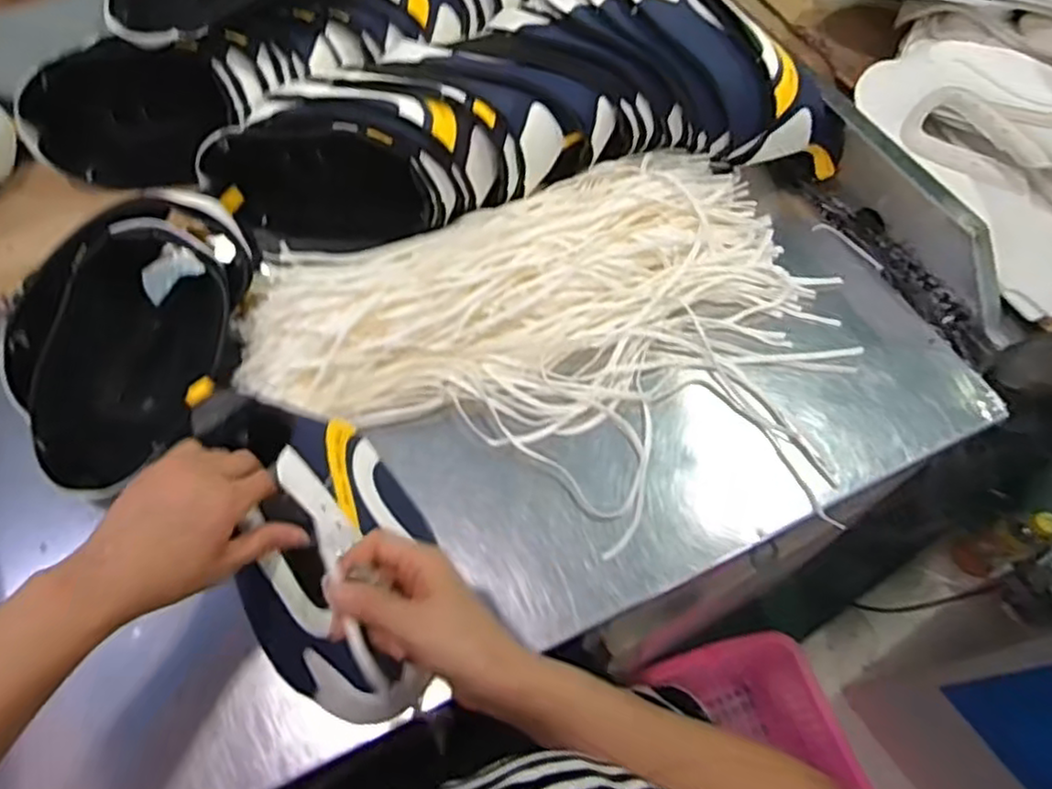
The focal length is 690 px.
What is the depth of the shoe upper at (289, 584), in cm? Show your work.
Endpoints: (269, 404), (366, 724)
Real size ~ 23.4 cm
Apparent size = sqrt((366 - 269)**2 + (724 - 404)**2) = 334 px
Distance = focal length * real size / apparent size = 690 * 23.4 / 334 = 48.3 cm
